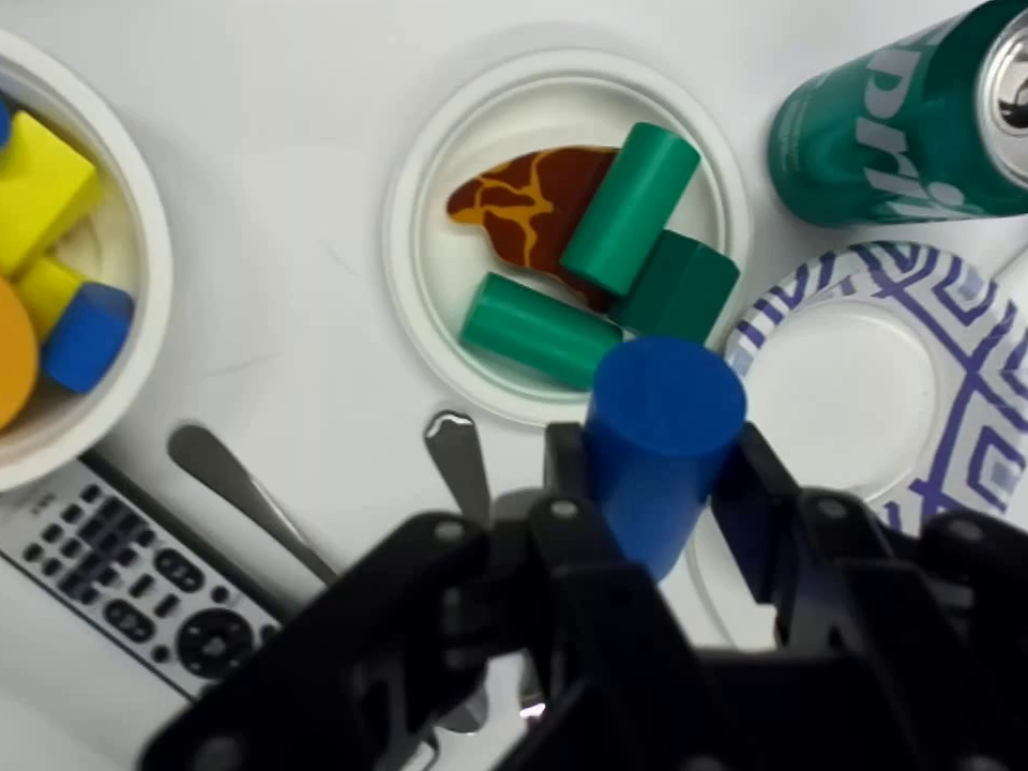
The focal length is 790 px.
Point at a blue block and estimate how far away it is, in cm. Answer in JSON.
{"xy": [664, 403], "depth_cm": 15.1}
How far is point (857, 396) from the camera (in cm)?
36.1
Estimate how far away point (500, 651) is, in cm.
12.2
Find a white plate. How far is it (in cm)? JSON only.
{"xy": [434, 257], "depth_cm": 32.3}
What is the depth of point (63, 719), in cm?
33.3
